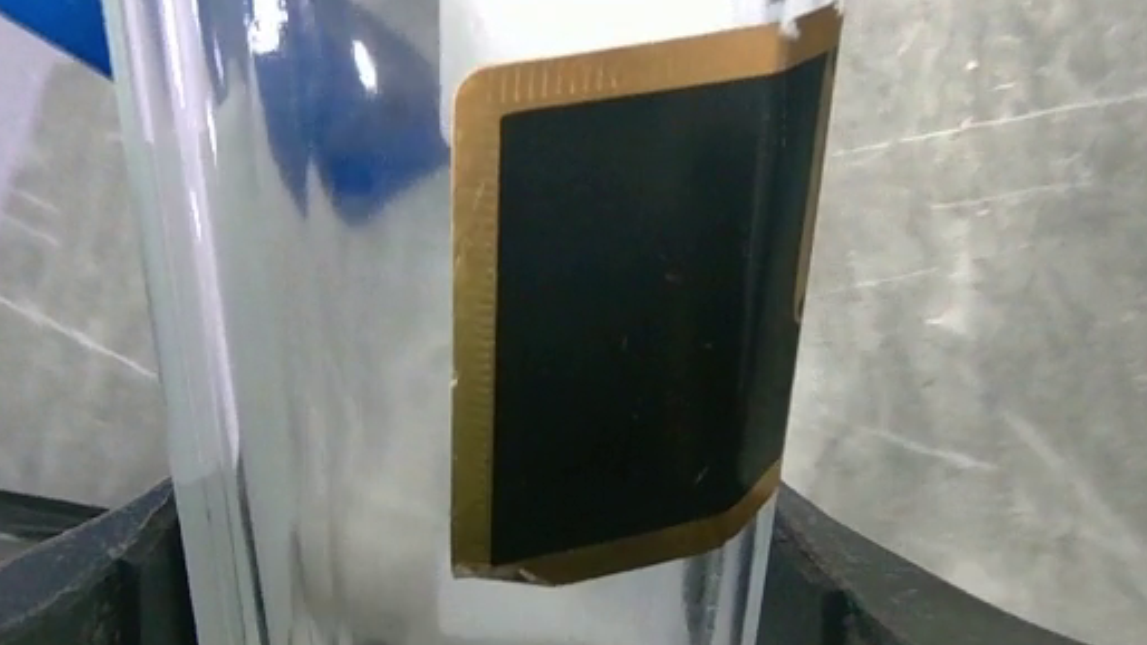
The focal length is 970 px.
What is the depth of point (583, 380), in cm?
8.7
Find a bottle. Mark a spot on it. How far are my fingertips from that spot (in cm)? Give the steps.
Where the fingertips would meet: at (495, 463), depth ≈ 14.9 cm
Bottle: at (476, 14), depth ≈ 7.6 cm
Ahead = object depth - fingertip depth = 7.6 - 14.9 = -7.3 cm
Right of the fingertips ≈ 0.1 cm
Down from the fingertips ≈ -4.4 cm
Straight-line distance = sqrt(ahead^2 + right^2 + down^2) = sqrt((-7.3)^2 + 0.1^2 + (-4.4)^2) = 8.5 cm
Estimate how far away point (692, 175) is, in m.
0.082
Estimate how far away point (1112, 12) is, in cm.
25.2
